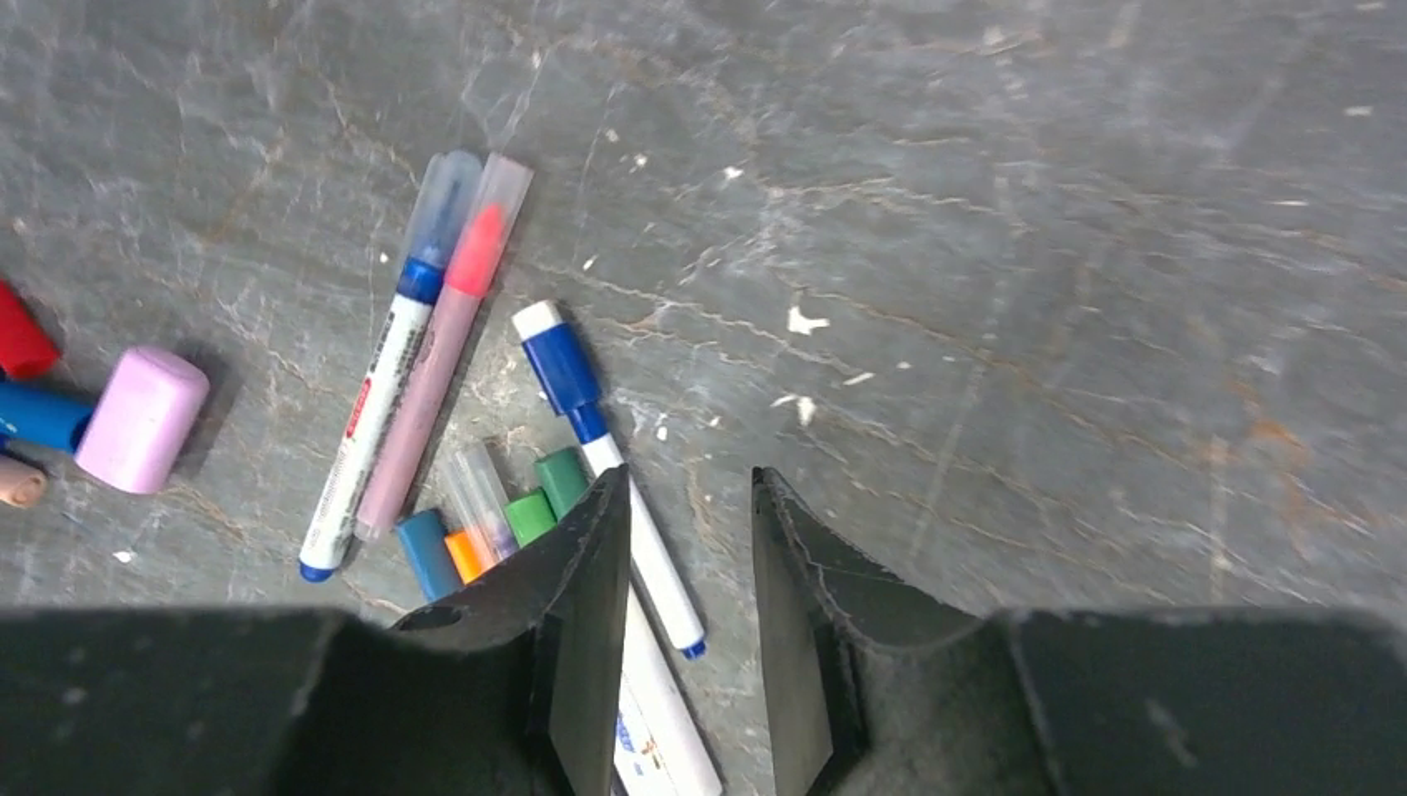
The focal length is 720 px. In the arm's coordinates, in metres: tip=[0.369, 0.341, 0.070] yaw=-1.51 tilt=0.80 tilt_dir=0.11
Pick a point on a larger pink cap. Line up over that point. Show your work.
Larger pink cap: pixel (158, 385)
Going straight down, the gripper lands at: (705, 438)
Error right in the picture ≈ -0.154 m
Error up in the picture ≈ 0.016 m
Picture right, in the arm's axes = (cos(yaw), sin(yaw)) = (cos(-1.51), sin(-1.51)) = (0.061, -0.998)
Picture up, in the arm's axes = (-sin(yaw), cos(yaw)) = (0.998, 0.061)
Move = error right · picture right + error up · picture up = -0.154 · (0.061, -0.998) + 0.016 · (0.998, 0.061) = (0.007, 0.155) m
Goal = tip + move = (0.369, 0.341) + (0.007, 0.155) = (0.376, 0.496) m
Length of the move = √(0.007² + 0.155²) = 0.155 m
Lined up before moving (within 0.02 m)? 0.155 ≥ 0.02, so no
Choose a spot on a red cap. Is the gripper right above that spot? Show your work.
Red cap: pixel (481, 241)
Going straight down, the gripper lands at: (705, 438)
Error right in the picture ≈ -0.062 m
Error up in the picture ≈ 0.057 m
Picture right, in the arm's axes = (cos(yaw), sin(yaw)) = (cos(-1.51), sin(-1.51)) = (0.061, -0.998)
Picture up, in the arm's axes = (-sin(yaw), cos(yaw)) = (0.998, 0.061)
Move = error right · picture right + error up · picture up = -0.062 · (0.061, -0.998) + 0.057 · (0.998, 0.061) = (0.053, 0.065) m
Goal = tip + move = (0.369, 0.341) + (0.053, 0.065) = (0.422, 0.406) m
Length of the move = √(0.053² + 0.065²) = 0.084 m
Lined up (within 0.02 m)? 0.084 ≥ 0.02, so no
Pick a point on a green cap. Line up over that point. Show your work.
Green cap: pixel (525, 518)
Going straight down, the gripper lands at: (705, 438)
Error right in the picture ≈ -0.051 m
Error up in the picture ≈ -0.022 m
Picture right, in the arm's axes = (cos(yaw), sin(yaw)) = (cos(-1.51), sin(-1.51)) = (0.061, -0.998)
Picture up, in the arm's axes = (-sin(yaw), cos(yaw)) = (0.998, 0.061)
Move = error right · picture right + error up · picture up = -0.051 · (0.061, -0.998) + (-0.022) · (0.998, 0.061) = (-0.025, 0.050) m
Goal = tip + move = (0.369, 0.341) + (-0.025, 0.050) = (0.344, 0.391) m
Length of the move = √((-0.025)² + 0.050²) = 0.056 m
Lined up before moving (within 0.02 m)? 0.056 ≥ 0.02, so no
